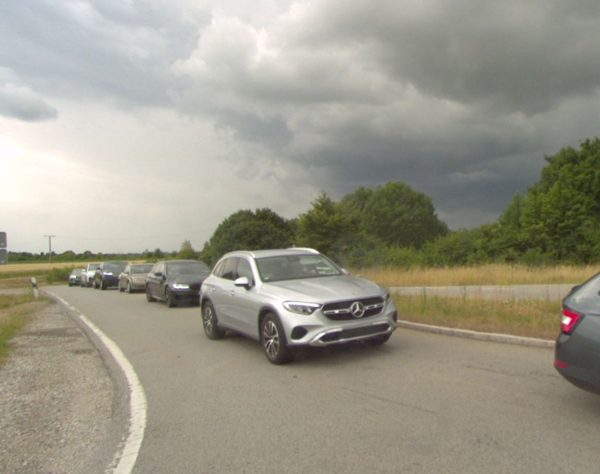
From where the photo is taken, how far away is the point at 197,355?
857cm

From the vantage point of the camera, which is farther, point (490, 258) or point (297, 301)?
point (490, 258)

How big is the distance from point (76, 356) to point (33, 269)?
7543 cm

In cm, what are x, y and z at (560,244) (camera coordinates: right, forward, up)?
(1774, 2938, -47)

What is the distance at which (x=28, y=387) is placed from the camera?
7442mm

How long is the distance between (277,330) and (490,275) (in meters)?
18.5

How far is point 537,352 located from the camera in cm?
613

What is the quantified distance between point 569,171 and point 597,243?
6201 mm

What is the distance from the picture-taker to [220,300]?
8504mm

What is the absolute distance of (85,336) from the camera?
12.1 m

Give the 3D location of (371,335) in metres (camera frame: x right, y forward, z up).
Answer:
(1.02, 6.40, -1.35)

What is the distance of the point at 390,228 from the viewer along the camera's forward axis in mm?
39869

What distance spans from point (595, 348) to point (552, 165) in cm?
3682

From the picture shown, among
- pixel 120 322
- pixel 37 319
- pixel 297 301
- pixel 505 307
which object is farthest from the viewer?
pixel 37 319

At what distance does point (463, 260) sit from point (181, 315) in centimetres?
2349

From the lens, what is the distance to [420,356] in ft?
22.8

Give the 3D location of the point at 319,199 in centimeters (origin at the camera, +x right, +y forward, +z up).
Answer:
(190, 3717, 280)

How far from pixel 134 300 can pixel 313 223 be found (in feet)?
56.8

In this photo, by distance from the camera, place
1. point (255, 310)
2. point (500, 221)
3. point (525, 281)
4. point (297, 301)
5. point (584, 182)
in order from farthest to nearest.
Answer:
point (500, 221) → point (584, 182) → point (525, 281) → point (255, 310) → point (297, 301)

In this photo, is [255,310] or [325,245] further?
[325,245]

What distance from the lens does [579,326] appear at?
3.54 m

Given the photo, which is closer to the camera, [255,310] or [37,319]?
[255,310]

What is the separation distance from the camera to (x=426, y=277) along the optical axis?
24330mm
